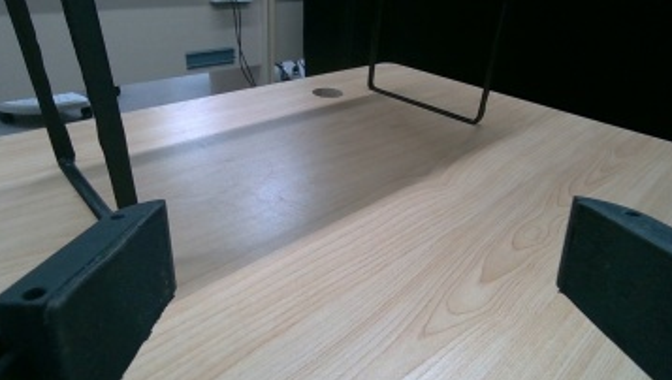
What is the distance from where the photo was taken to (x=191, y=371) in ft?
0.77

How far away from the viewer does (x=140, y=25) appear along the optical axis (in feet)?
4.89

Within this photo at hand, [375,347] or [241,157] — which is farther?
[241,157]

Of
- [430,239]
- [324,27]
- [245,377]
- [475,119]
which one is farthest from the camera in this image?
[324,27]

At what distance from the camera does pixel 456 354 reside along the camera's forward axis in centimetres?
25.9

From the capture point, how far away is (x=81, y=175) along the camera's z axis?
410 millimetres

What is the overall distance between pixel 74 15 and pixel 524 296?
34.4 cm

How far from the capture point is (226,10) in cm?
167.9

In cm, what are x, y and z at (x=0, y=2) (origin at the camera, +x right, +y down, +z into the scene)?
(-102.6, -57.4, 120.8)

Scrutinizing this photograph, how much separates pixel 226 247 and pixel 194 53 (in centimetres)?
155.6

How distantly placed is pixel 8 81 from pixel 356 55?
1217 millimetres

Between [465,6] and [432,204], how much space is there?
1080 millimetres

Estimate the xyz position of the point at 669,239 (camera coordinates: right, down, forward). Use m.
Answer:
(0.061, 0.009, 0.077)

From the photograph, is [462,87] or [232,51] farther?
[232,51]

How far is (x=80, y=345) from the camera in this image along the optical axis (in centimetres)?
6.0

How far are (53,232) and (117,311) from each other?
33.7cm

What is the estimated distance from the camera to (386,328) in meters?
0.27

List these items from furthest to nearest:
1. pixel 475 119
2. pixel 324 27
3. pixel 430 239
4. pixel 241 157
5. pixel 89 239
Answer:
pixel 324 27 → pixel 475 119 → pixel 241 157 → pixel 430 239 → pixel 89 239

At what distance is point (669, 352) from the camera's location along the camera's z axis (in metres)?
0.07

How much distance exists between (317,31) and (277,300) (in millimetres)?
1635

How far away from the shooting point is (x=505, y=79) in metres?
1.18

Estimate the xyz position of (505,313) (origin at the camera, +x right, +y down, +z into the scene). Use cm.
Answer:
(12.0, 8.7, 29.2)

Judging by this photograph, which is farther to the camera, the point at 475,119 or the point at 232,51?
the point at 232,51
